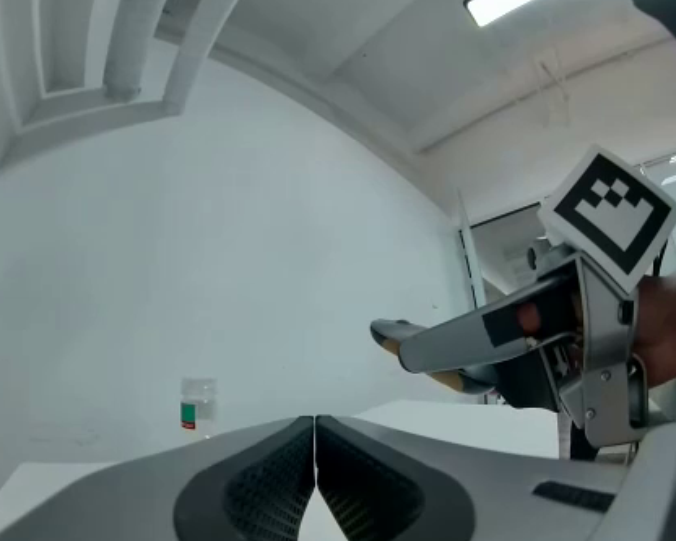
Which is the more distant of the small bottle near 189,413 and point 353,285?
Point 353,285 lies farther out.
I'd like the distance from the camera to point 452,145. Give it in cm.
Roughly 296.1 centimetres from the viewpoint.
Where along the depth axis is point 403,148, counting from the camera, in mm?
It's roughly 2812 millimetres from the lens.
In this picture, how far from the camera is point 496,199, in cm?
Estimated at 263.6 centimetres.
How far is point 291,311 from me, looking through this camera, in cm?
91.7 centimetres or so.
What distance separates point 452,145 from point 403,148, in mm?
Roughly 738 millimetres.
